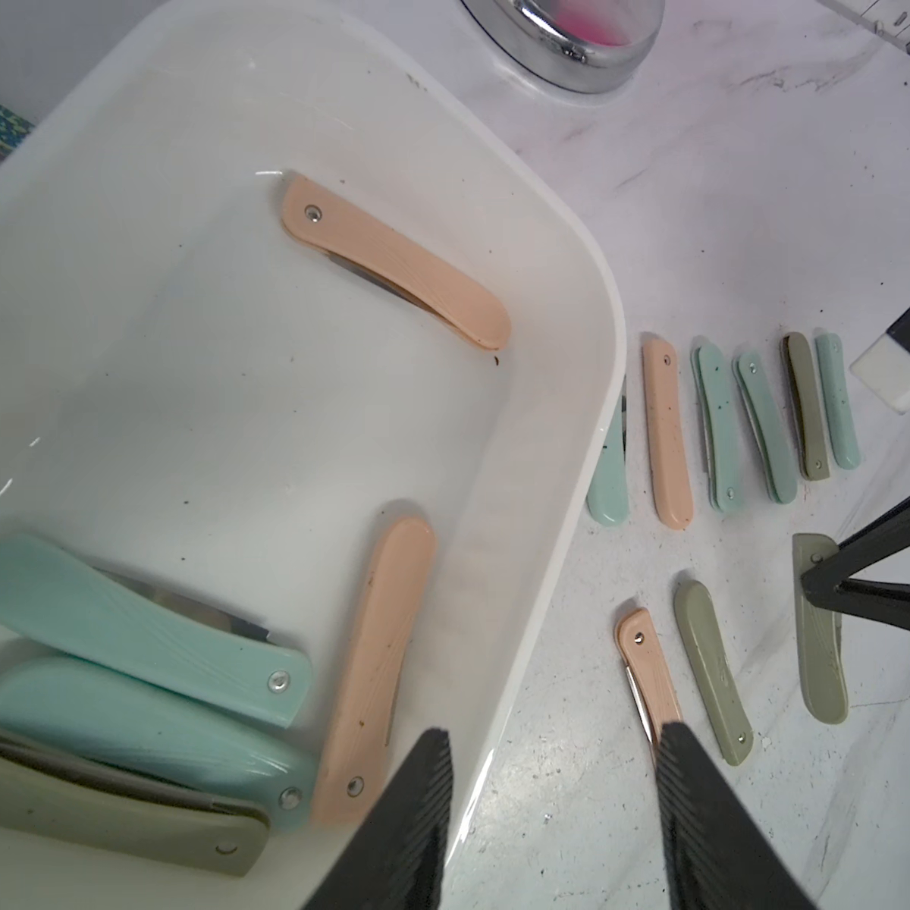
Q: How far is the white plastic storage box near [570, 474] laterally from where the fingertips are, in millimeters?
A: 14 mm right.
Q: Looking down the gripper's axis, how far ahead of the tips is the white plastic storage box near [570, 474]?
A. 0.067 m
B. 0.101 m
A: B
